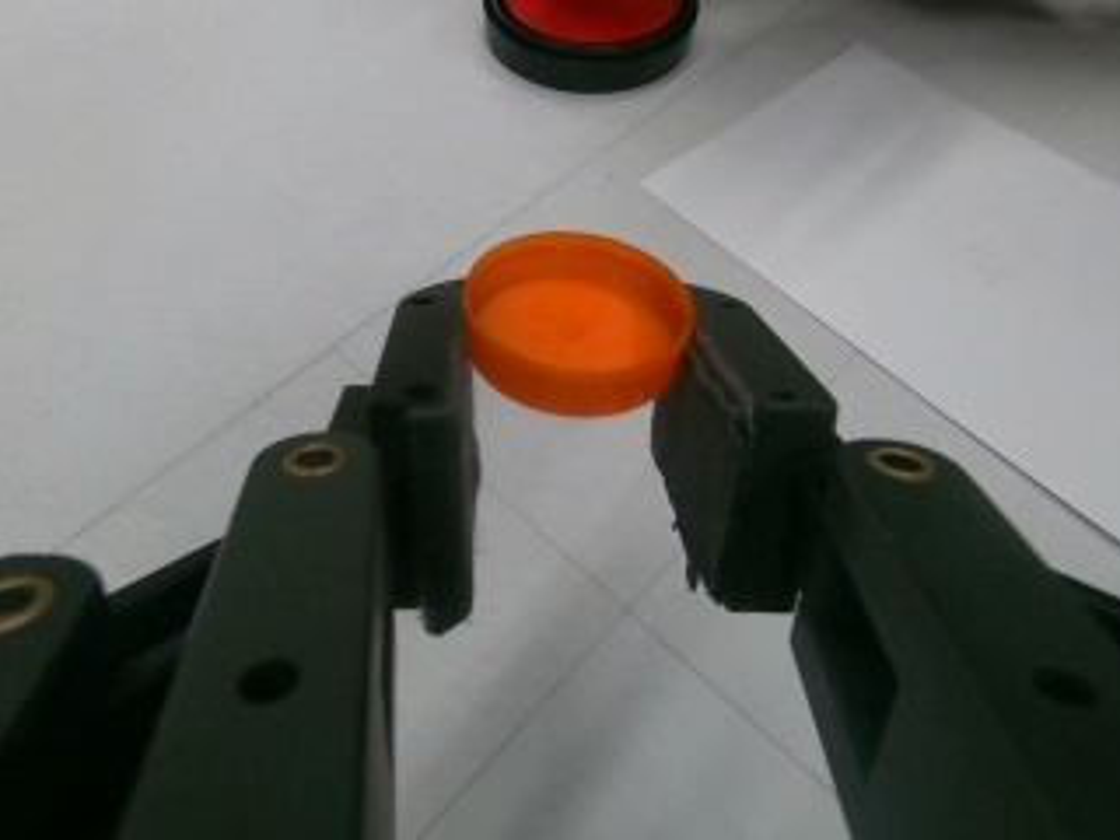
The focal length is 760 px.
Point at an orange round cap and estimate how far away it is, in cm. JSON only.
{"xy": [579, 320], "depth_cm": 10.5}
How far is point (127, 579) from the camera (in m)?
0.153
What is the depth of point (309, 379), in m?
0.179
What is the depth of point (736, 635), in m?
0.149
